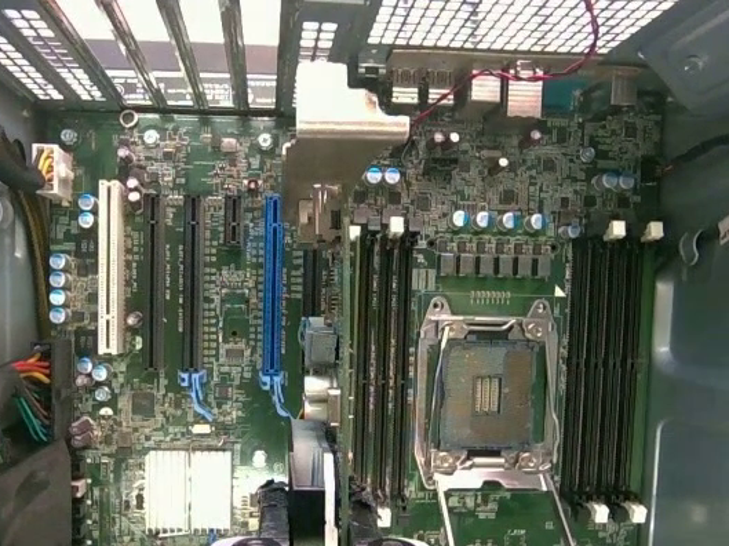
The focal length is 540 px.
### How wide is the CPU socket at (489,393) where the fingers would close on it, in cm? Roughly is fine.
8 centimeters or so.

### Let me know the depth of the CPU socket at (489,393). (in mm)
I'd say 289 millimeters.

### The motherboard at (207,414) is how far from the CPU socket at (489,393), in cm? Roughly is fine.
approx 15 centimeters

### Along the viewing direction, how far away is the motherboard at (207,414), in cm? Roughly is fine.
27 centimeters or so.

